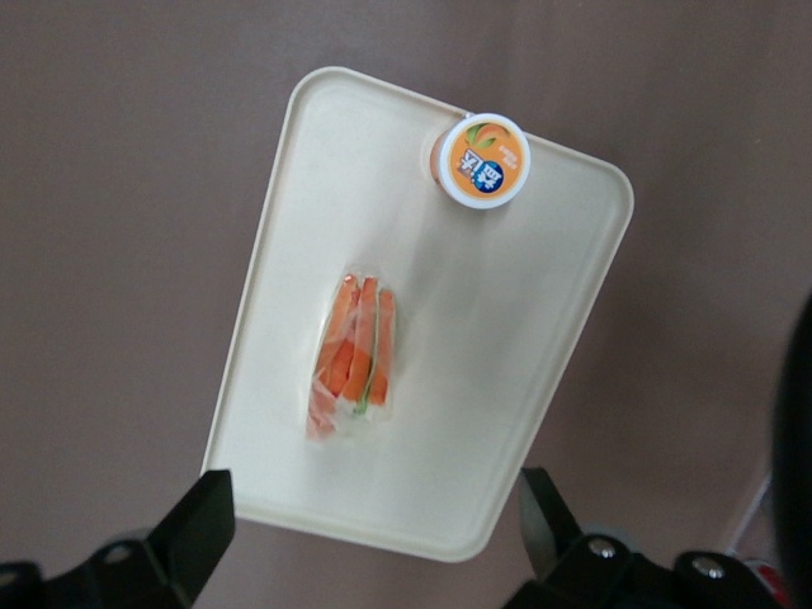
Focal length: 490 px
the cup in-plane fingertip correction: Right by 4.9 centimetres, up by 12.0 centimetres
the tray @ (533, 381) left/right from fingers: Right by 11.3 centimetres
the cup axial distance ahead of gripper: 14.3 centimetres
